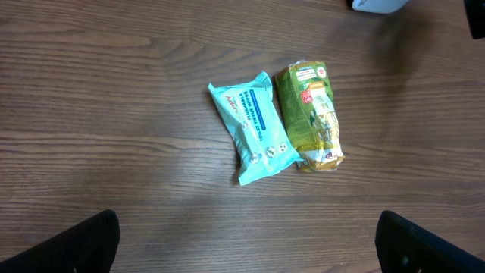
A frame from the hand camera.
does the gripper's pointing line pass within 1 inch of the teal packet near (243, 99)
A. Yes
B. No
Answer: A
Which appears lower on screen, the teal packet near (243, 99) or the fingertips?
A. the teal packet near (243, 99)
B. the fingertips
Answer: B
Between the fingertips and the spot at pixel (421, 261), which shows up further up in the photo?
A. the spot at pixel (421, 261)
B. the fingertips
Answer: B
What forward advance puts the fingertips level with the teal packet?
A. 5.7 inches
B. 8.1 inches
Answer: B
